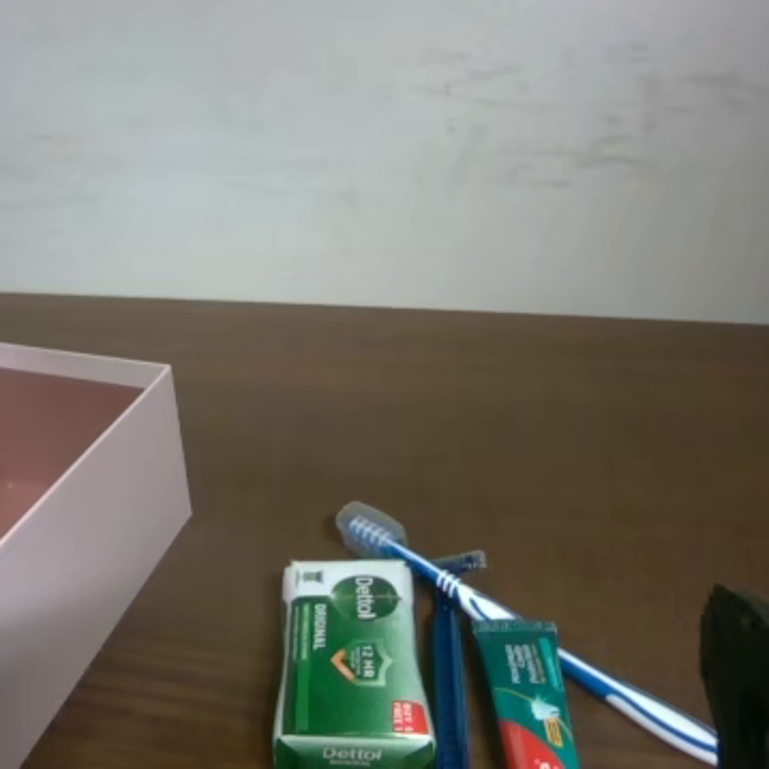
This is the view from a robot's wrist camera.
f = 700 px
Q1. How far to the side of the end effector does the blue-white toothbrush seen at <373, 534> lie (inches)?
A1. The lateral move that lines the hand up with the blue-white toothbrush seen at <373, 534> is 1.0 inches to the right.

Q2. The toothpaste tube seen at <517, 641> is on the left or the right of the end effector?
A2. To reach the toothpaste tube seen at <517, 641>, the hand has to go right.

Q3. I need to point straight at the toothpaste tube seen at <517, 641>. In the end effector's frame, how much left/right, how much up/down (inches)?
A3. To center the toothpaste tube seen at <517, 641> on the tool axis, the gripper moves 3.2 inches to the right and 5.6 inches down.

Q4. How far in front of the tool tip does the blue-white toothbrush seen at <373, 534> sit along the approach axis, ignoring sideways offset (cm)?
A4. The axial distance from the jaws to the blue-white toothbrush seen at <373, 534> is 20.1 centimeters.

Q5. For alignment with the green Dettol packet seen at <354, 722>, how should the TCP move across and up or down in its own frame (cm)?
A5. To line the gripper up with the green Dettol packet seen at <354, 722> in its own frame, it should move 1.2 centimeters to the right and 13.3 centimeters down.

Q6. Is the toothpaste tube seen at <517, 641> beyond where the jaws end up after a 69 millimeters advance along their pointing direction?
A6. yep

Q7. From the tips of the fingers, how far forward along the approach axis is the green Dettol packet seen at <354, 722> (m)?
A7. The approach-axis offset between the TCP and the green Dettol packet seen at <354, 722> is 0.095 meters.

